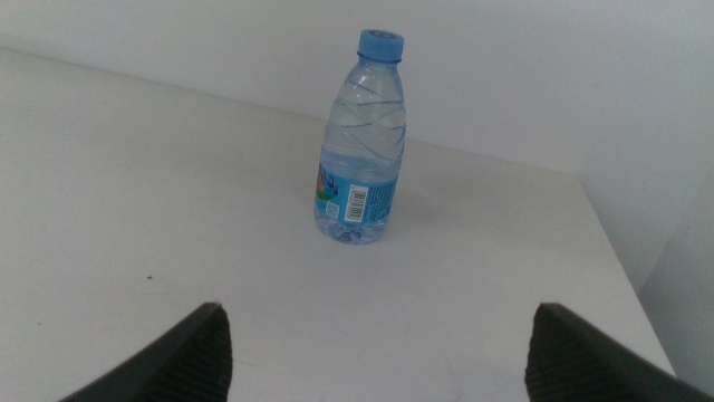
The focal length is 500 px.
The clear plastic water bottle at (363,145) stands 0.162 metres high.
